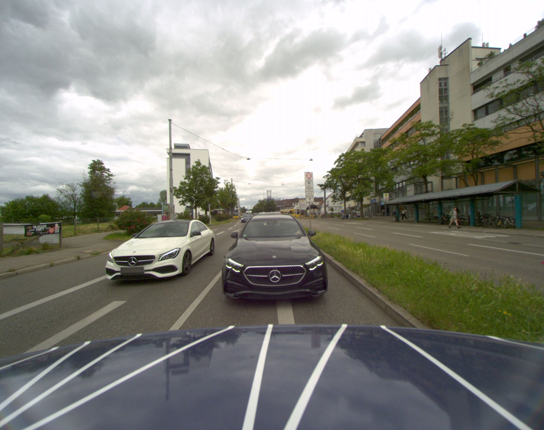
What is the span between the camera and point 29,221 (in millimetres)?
36248

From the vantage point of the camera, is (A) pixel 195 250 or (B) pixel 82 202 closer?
(A) pixel 195 250

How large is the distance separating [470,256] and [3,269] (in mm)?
16267

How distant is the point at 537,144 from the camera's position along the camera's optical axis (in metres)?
19.3

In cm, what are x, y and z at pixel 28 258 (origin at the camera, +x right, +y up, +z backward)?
(-964, -173, -861)

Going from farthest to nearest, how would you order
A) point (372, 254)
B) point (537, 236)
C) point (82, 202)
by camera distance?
point (82, 202)
point (537, 236)
point (372, 254)

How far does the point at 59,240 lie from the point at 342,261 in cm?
1257

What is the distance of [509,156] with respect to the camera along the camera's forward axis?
98.7ft

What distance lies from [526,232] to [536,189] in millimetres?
10186

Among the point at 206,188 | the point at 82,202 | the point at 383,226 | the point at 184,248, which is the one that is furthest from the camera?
the point at 82,202

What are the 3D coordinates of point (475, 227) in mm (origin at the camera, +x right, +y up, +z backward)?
(17810, -1144, -19301)

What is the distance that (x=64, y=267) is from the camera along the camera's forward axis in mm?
7658

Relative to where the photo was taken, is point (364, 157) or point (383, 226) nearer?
point (383, 226)

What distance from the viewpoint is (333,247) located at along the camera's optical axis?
8.25 m

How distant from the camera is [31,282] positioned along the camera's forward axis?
235 inches

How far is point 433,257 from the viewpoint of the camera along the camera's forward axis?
26.6 ft

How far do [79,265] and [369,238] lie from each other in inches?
574

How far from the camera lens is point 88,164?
4961 centimetres

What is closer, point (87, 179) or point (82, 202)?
point (82, 202)

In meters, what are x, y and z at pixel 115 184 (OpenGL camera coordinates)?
(-38.52, 7.44, -53.65)

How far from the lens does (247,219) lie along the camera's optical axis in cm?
3917

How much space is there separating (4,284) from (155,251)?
15.1ft

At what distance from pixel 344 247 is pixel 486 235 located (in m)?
13.9
